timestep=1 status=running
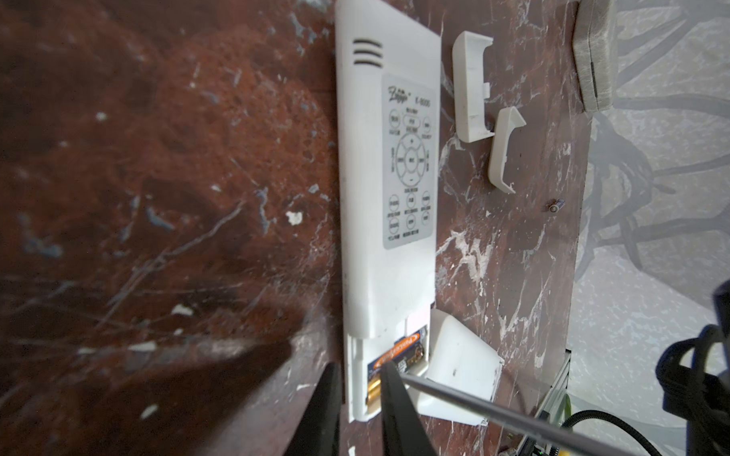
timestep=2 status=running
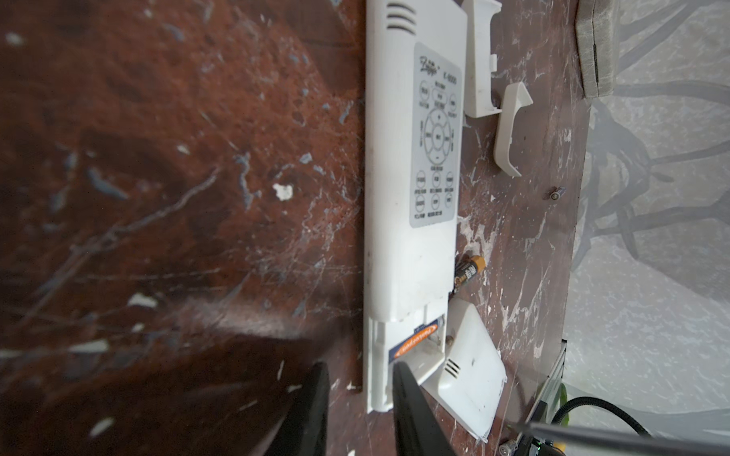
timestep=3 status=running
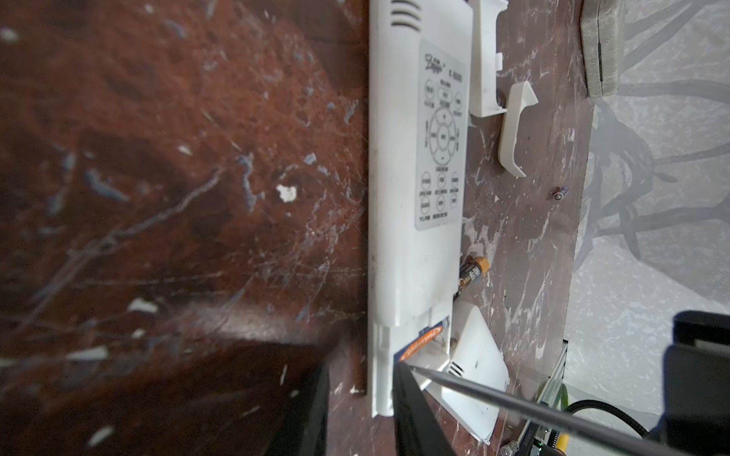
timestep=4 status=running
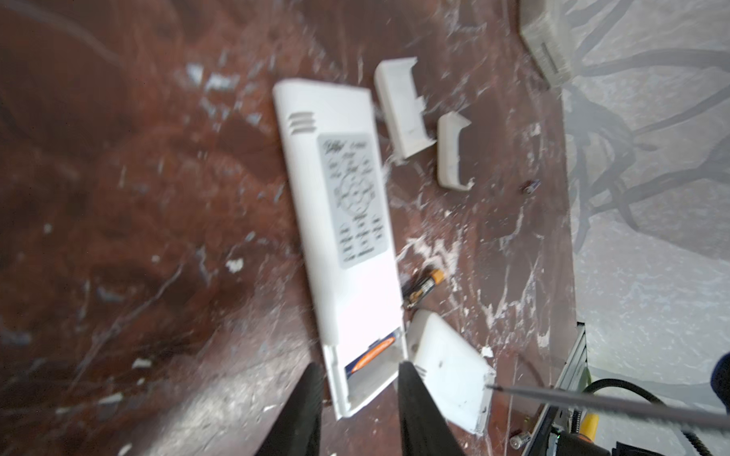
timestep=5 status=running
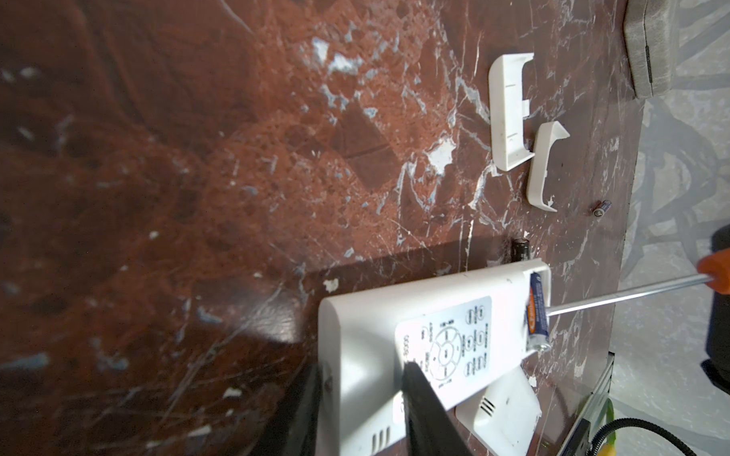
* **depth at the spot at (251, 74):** 73 millimeters.
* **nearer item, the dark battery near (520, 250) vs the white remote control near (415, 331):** The white remote control.
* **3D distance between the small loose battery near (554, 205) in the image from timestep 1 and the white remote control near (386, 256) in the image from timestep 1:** 340 millimeters.
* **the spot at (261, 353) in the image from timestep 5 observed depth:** 84 millimeters.
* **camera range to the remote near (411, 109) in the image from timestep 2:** 93 millimeters.
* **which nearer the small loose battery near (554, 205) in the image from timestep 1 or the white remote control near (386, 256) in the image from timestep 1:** The white remote control.
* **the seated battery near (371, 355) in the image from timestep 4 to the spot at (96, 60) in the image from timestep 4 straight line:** 161 millimeters.
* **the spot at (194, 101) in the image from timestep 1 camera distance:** 72 millimeters.
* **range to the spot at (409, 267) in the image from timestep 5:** 124 millimeters.
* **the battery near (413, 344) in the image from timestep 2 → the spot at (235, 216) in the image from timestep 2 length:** 89 millimeters.
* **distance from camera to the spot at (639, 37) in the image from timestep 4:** 475 millimeters.
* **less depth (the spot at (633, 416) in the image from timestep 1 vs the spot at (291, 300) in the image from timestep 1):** The spot at (291, 300) in the image from timestep 1.
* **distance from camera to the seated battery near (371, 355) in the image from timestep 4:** 150 millimeters.
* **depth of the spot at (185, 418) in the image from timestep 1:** 79 millimeters.
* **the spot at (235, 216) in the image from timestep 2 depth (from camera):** 72 millimeters.
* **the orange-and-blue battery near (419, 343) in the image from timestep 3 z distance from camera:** 117 millimeters.
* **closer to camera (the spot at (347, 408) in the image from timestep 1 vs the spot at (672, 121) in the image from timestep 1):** The spot at (347, 408) in the image from timestep 1.
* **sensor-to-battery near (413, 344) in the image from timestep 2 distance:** 119 millimeters.
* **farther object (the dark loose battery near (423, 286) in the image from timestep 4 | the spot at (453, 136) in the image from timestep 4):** The spot at (453, 136) in the image from timestep 4.
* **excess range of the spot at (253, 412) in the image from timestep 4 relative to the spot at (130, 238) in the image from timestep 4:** 27 millimeters.
